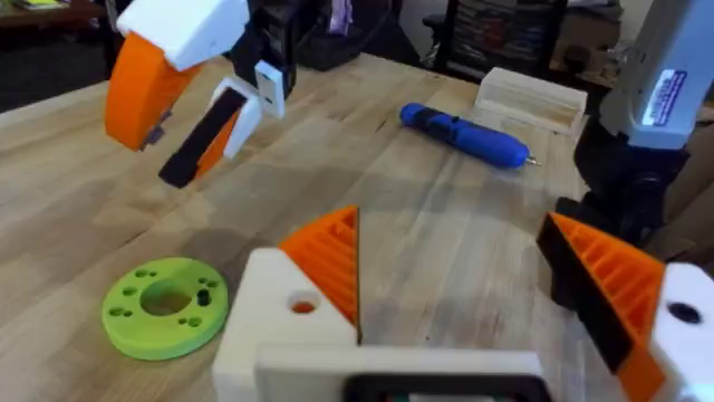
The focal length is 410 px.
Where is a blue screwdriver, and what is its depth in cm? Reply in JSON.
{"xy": [465, 134], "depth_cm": 59.1}
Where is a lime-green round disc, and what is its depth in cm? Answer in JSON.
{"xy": [166, 307], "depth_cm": 31.8}
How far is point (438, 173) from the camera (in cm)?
55.3
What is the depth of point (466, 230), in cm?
46.1
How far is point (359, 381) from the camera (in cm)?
8.5
